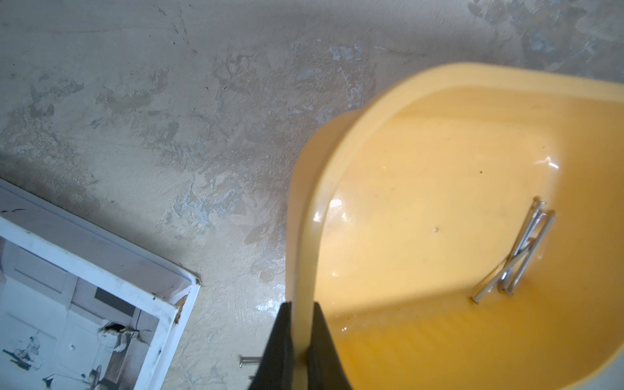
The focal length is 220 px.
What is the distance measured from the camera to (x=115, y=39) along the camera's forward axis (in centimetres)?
19.5

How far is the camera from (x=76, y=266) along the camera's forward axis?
0.167m

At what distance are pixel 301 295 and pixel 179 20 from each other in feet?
0.780

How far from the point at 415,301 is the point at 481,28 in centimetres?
21.7

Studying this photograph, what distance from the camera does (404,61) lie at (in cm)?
18.7

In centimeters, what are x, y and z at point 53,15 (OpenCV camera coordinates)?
(-22.5, -14.7, 19.6)

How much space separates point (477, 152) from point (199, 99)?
0.229 meters

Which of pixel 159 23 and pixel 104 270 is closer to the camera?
pixel 104 270

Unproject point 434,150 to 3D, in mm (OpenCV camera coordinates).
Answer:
(88, -25, 148)

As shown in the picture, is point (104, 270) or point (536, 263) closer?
point (104, 270)

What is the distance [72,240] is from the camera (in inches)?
7.10

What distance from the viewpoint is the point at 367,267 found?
6.25 inches

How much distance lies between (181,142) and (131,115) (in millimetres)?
52

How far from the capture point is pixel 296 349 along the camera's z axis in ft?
0.226

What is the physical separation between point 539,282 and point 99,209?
39.9 cm

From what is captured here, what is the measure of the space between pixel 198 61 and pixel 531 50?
281 mm

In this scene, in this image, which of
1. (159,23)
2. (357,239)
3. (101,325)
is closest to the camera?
(357,239)

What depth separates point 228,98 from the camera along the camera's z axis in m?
0.196

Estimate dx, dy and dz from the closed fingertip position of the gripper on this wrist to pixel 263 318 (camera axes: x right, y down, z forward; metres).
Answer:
(-0.040, 0.066, 0.115)

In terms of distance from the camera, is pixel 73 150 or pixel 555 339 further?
pixel 73 150

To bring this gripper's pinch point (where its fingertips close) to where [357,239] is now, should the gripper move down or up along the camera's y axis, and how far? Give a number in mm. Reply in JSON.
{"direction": "up", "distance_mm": 19}

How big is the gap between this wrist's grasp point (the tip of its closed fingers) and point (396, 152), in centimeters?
10.5

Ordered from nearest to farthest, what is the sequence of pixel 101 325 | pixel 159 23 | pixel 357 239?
pixel 357 239, pixel 101 325, pixel 159 23

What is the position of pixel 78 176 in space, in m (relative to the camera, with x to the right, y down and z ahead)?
(-0.212, -0.011, 0.206)

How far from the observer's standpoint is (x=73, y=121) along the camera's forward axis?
202 millimetres

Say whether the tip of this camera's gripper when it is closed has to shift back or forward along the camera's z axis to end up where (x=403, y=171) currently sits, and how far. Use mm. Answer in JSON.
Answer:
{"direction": "forward", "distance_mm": 51}

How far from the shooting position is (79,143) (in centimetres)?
20.3
